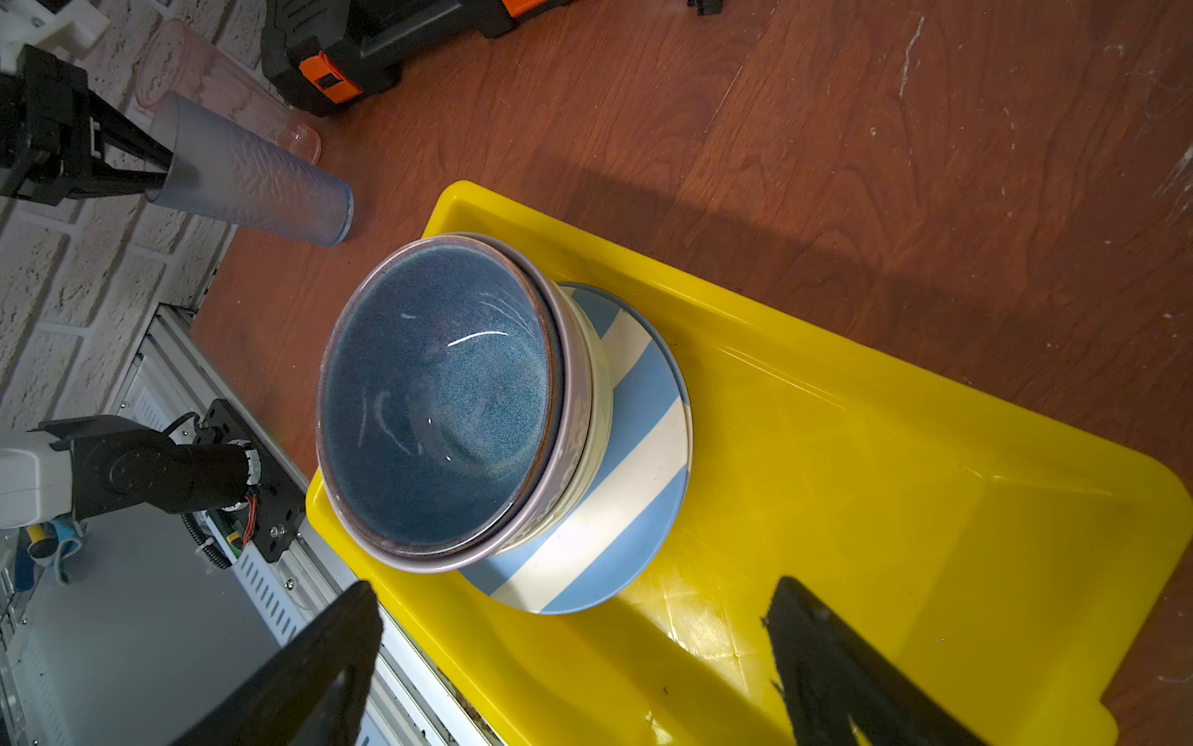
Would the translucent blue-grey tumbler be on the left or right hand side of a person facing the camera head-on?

right

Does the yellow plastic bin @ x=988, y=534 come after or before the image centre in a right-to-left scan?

before

